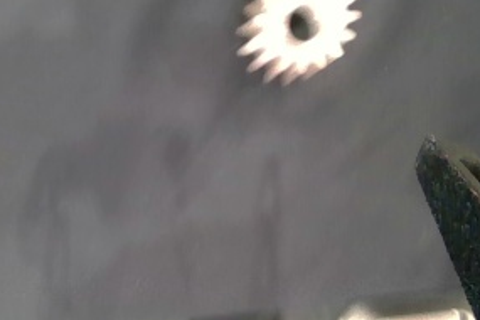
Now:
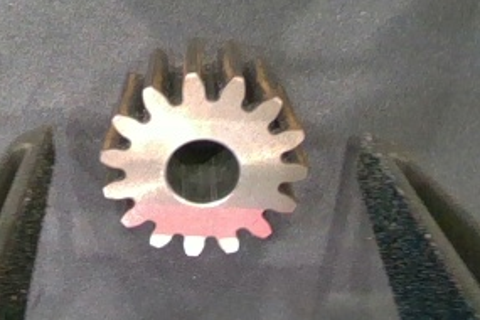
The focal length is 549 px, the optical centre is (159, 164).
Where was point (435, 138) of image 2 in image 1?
[418, 0]
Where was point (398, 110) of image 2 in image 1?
out of view
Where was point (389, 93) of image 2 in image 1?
out of view
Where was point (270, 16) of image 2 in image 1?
out of view
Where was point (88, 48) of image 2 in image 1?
out of view
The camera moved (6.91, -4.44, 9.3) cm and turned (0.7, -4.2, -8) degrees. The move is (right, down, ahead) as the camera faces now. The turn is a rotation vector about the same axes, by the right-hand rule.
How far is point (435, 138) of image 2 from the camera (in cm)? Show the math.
Match in image 1: (418, 0)
Lens distortion: small
With the camera's turn undone = (418, 0) rotated by (-0.7, 4.2, 8) degrees = (489, 43)
Disparity in y = 43 - 138 = -95 px
Pixels from centre = 43 - 164 = -121 px
Depth = (focal length · move down - pixels from centre · move ahead) / disparity = (549 · (-4.44) - (-121) · 9.3) / (-95) = (-2437.56 - (-1125.3)) / (-95) = -1312.26 / (-95) = 13.8 cm
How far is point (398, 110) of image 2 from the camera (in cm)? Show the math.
Match in image 1: out of view, so can't triangulate
Depth ≈ 12.8 cm
